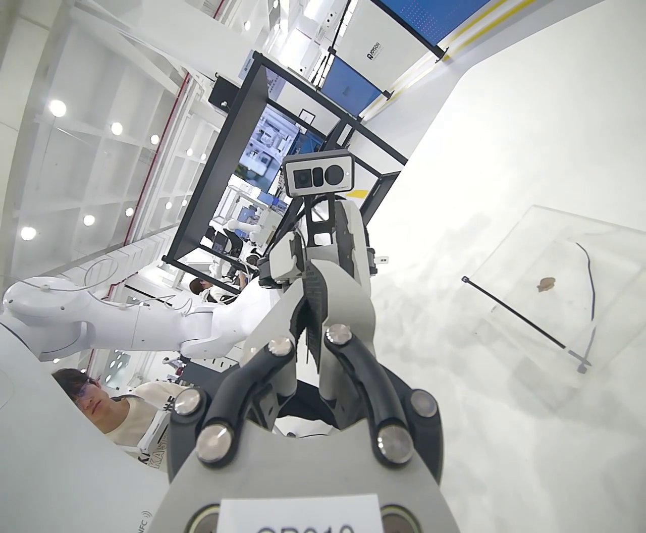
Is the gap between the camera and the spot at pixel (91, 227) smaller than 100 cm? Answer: no
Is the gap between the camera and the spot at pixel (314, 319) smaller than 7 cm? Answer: no
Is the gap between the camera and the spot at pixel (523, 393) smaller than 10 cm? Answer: no
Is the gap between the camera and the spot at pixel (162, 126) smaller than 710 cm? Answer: yes
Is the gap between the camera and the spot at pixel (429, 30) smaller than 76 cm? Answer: no
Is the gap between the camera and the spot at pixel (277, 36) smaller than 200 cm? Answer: no
